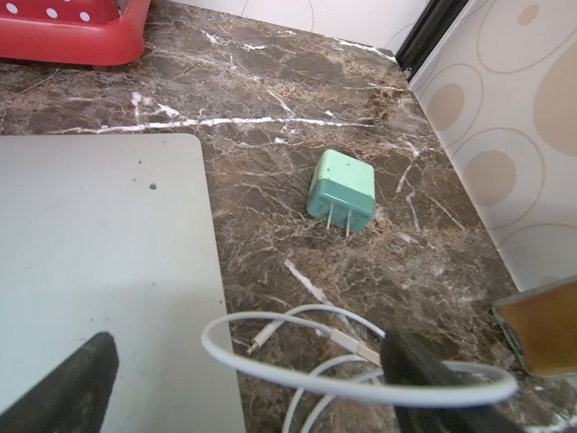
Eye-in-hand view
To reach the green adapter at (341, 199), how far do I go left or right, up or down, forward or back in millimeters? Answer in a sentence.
Travel 60 mm right, 0 mm up and 98 mm forward.
